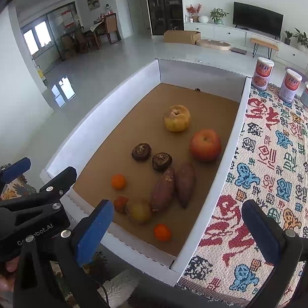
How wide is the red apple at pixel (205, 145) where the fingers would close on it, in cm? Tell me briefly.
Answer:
Close to 6.4 centimetres.
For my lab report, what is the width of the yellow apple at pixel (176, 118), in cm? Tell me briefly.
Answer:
About 6.1 centimetres.
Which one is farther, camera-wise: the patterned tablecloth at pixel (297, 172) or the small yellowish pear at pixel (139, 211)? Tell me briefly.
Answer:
It would be the patterned tablecloth.
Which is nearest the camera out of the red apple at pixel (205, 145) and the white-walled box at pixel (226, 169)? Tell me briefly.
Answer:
The white-walled box is nearer the lens.
